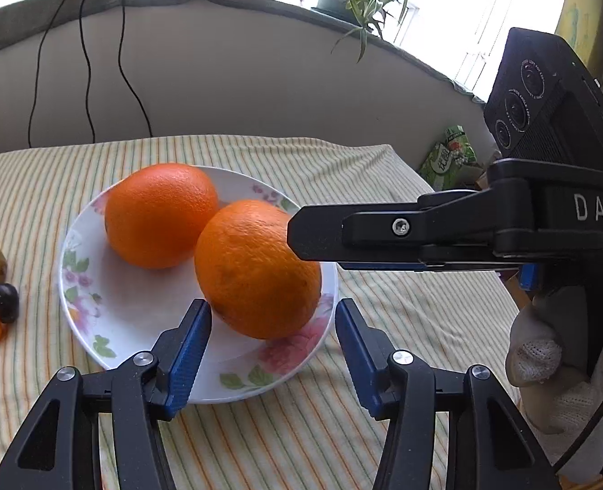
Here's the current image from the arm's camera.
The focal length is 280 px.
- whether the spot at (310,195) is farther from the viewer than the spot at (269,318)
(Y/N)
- Y
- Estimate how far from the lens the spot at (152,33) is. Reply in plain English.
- The spot at (152,33) appears at a camera distance of 27.4 cm.
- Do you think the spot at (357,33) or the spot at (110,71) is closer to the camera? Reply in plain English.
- Looking at the spot at (357,33) and the spot at (110,71), what sits nearer the lens is the spot at (110,71).
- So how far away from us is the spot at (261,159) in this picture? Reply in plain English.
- In this image, the depth of the spot at (261,159) is roughly 30.9 cm.
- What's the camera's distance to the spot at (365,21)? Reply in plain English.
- From where the picture was taken, the spot at (365,21) is about 31.9 cm away.
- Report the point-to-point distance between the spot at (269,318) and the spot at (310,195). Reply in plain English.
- The spot at (269,318) and the spot at (310,195) are 19.7 cm apart.
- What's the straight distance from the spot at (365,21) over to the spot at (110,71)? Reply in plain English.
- The real-world distance between the spot at (365,21) and the spot at (110,71) is approximately 40.4 cm.
